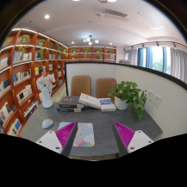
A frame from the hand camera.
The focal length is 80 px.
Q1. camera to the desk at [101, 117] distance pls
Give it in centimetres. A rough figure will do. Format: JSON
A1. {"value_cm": 60}

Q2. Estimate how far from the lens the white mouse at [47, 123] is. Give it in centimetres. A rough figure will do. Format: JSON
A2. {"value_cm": 45}

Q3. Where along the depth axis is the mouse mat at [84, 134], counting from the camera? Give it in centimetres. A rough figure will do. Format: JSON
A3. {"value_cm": 43}

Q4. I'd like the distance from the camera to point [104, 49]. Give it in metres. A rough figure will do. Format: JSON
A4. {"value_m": 4.15}

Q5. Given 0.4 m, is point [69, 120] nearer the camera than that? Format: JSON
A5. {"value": false}

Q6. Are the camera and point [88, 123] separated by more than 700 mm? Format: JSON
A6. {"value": false}

